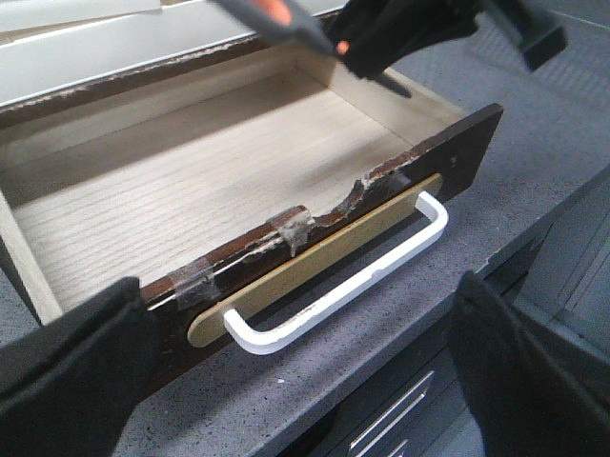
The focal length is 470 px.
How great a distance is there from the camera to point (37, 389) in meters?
0.068

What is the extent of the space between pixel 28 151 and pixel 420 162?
0.959ft

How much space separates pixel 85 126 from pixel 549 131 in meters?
0.557

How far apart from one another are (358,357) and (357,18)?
0.855 ft

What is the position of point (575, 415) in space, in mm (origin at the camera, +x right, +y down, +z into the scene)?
(40, 31, 70)

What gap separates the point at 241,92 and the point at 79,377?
1.300 ft

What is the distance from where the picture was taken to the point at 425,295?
1.411ft

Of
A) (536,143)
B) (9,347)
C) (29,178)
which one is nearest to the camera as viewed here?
(9,347)

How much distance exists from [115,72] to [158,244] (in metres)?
0.117

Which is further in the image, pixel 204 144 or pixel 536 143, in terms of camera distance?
pixel 536 143

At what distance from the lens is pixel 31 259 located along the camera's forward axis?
0.241m

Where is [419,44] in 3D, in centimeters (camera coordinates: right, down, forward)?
(6.3, -9.0, 25.9)

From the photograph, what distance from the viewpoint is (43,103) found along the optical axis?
0.950 feet

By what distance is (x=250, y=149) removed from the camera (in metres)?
0.394

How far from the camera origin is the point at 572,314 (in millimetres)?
1133

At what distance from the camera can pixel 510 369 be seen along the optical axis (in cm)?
8.4

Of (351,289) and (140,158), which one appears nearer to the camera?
(351,289)

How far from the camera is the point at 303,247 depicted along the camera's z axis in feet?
0.861

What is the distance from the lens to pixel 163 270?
0.301 metres

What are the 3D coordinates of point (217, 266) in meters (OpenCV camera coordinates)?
(-0.043, 0.029, 0.227)

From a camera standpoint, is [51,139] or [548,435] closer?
[548,435]

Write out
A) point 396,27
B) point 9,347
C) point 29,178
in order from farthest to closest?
point 29,178
point 396,27
point 9,347

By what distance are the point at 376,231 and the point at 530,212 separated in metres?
0.283
